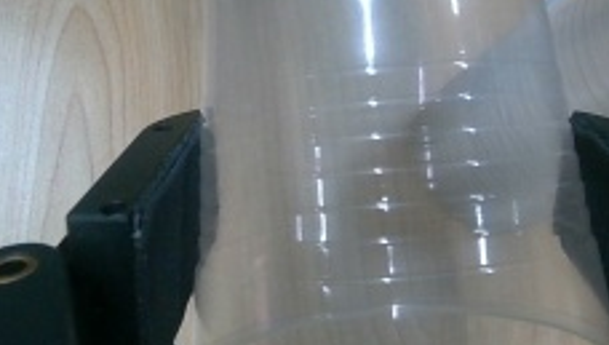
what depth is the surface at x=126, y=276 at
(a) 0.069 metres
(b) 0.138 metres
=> (a)
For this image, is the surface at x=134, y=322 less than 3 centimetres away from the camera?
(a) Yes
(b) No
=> (b)
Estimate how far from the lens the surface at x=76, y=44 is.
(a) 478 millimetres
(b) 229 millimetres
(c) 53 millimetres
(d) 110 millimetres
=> (b)
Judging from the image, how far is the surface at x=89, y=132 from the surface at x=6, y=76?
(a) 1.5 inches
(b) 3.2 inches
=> (a)
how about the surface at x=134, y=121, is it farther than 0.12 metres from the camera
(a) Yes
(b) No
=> (a)
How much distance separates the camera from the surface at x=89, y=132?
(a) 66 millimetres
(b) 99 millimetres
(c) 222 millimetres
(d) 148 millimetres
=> (c)
